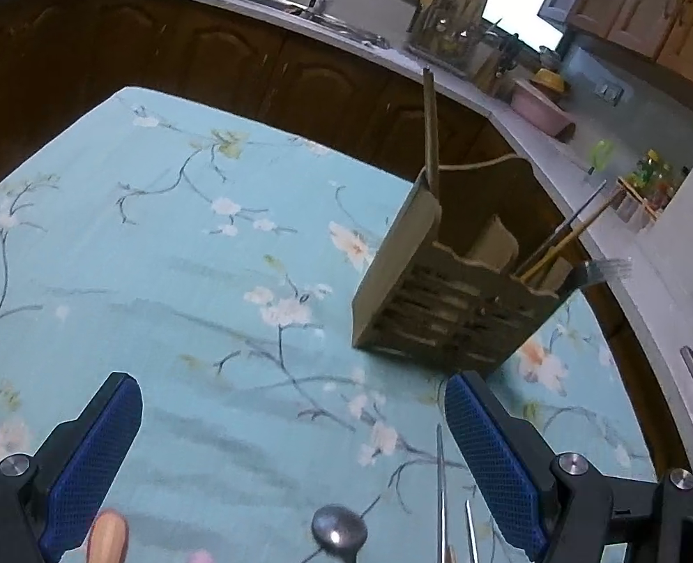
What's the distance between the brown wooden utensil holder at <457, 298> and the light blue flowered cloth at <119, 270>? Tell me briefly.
Looks like 10.3 inches.
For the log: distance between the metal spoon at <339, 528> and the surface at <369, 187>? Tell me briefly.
Roughly 17.1 inches.
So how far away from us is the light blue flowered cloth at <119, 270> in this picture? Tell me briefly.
Close to 11.9 inches.
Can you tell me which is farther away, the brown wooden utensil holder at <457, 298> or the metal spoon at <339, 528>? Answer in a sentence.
The brown wooden utensil holder is deeper.
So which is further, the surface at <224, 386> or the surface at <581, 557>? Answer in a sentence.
It's the surface at <224, 386>.
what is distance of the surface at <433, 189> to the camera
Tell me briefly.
12.1 inches.
